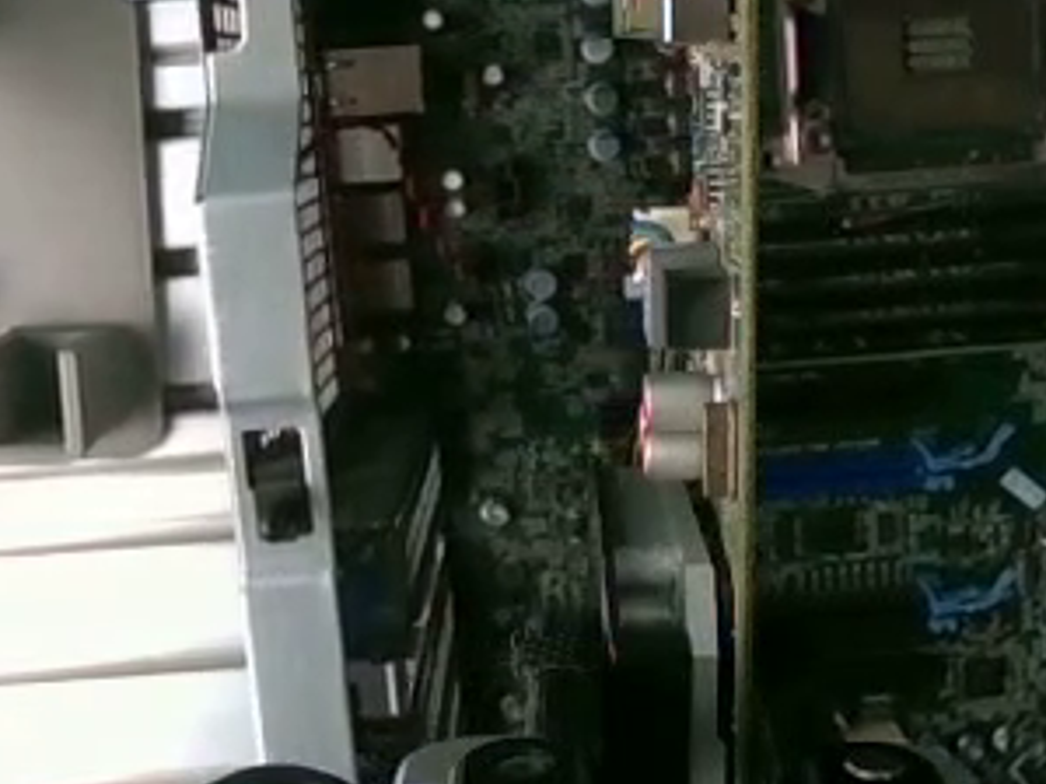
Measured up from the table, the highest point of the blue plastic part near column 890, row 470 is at 1.0 inches.
